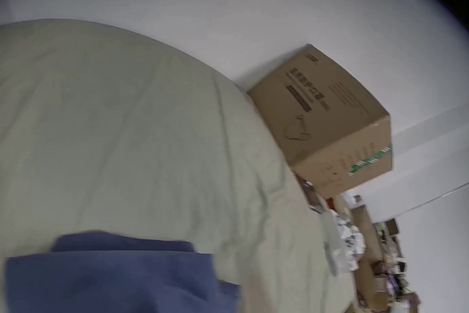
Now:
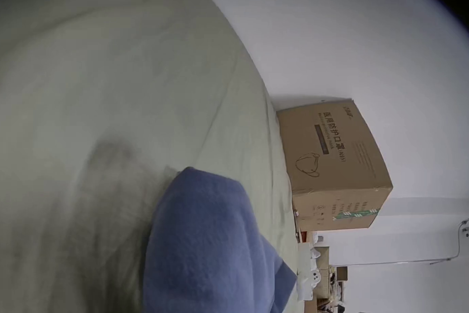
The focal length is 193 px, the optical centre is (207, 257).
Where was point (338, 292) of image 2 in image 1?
[394, 248]
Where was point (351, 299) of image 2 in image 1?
[408, 251]
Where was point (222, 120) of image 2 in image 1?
[117, 156]
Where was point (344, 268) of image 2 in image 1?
[392, 220]
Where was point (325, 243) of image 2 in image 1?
[362, 202]
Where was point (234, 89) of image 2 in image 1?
[143, 111]
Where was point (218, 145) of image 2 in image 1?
[111, 184]
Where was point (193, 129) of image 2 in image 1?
[74, 191]
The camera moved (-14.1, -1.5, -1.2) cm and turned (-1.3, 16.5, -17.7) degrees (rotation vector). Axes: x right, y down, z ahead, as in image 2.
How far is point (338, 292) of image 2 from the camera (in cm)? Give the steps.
Match in image 1: (394, 248)
Lens distortion: too large to triangulate
Estimated depth ≈ 242.4 cm
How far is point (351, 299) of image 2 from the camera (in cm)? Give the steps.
Match in image 1: (408, 251)
Lens distortion: too large to triangulate
Estimated depth ≈ 229.3 cm
